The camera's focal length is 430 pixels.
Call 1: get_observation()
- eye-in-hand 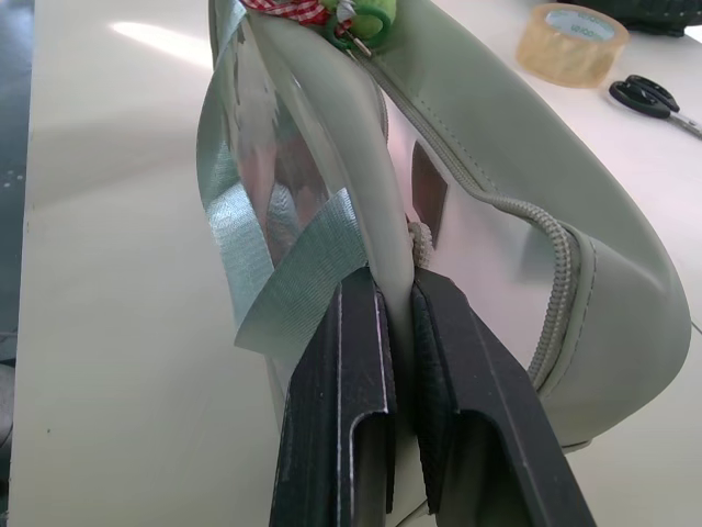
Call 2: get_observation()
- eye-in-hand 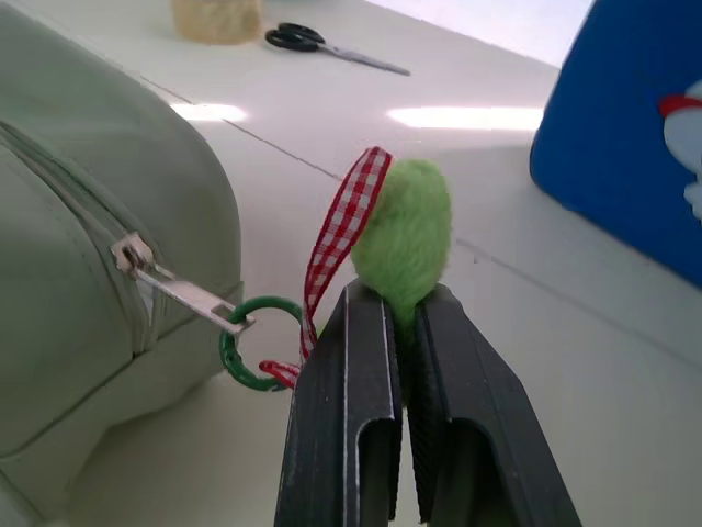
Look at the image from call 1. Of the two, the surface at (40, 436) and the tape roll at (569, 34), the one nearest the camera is the surface at (40, 436).
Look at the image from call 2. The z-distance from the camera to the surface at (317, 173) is 0.306m.
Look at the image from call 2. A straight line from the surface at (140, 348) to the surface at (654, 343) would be 0.267m long.
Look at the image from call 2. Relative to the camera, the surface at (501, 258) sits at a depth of 0.277m.
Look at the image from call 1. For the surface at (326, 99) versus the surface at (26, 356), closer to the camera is the surface at (326, 99).
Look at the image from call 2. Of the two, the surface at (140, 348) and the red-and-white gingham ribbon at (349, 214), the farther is the surface at (140, 348).
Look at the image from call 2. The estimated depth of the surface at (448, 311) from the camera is 0.076m.
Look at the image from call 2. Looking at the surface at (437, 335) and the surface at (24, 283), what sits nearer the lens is the surface at (437, 335).
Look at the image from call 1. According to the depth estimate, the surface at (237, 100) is 0.177m from the camera.
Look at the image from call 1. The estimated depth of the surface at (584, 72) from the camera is 0.459m.
